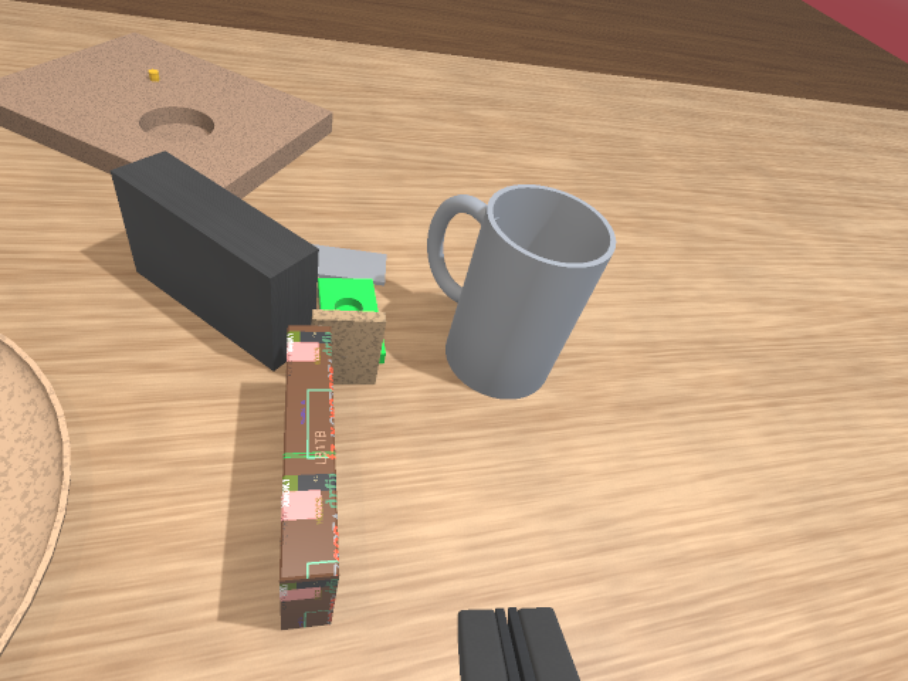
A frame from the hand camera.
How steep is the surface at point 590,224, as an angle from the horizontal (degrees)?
90 degrees
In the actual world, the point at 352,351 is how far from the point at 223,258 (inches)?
3 inches
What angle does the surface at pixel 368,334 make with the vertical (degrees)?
0 degrees
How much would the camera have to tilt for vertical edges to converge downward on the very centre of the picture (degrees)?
44 degrees
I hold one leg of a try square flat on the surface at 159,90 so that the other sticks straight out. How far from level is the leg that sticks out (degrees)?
90 degrees
